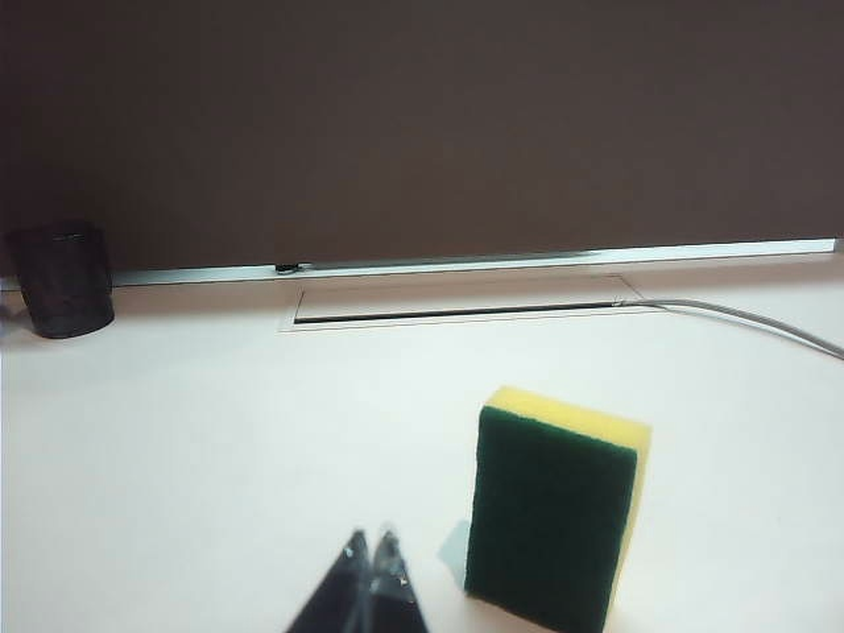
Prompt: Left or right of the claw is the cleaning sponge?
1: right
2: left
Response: 1: right

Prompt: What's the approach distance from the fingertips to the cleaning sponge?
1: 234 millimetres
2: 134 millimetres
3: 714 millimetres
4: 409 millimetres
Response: 2: 134 millimetres

